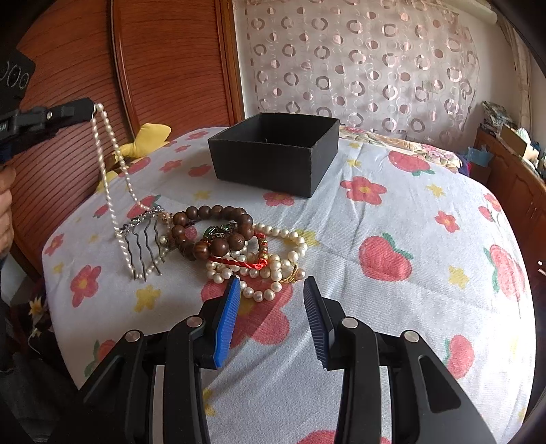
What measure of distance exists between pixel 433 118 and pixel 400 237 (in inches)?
80.39

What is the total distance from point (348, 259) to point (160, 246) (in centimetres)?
17.1

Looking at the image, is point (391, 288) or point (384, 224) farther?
point (384, 224)

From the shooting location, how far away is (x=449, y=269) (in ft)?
0.438

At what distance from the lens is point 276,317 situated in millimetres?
129

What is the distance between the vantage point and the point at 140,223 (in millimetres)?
214

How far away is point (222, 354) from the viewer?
7.0cm

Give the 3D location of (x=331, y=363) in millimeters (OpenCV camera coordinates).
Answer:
(22, 50, 65)

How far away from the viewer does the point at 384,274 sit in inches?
5.61

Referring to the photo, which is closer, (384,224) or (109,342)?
(109,342)

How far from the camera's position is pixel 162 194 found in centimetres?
25.3

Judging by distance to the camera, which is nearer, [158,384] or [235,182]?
[158,384]

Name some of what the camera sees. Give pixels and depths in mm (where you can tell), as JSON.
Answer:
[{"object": "metal hair comb", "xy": [143, 239], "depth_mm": 193}, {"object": "open black box", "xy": [262, 164], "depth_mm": 212}, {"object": "wooden bead bracelet", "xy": [212, 218]}, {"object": "flower-print sheet", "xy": [392, 307], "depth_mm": 122}, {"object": "pearl necklace", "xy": [102, 160]}]

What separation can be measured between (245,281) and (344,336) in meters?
0.091

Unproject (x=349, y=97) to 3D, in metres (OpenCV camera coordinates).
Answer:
(0.723, -1.243, 1.583)

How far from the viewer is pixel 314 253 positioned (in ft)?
0.539

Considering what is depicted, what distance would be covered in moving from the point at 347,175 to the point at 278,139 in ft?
0.413

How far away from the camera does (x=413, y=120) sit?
1420 millimetres
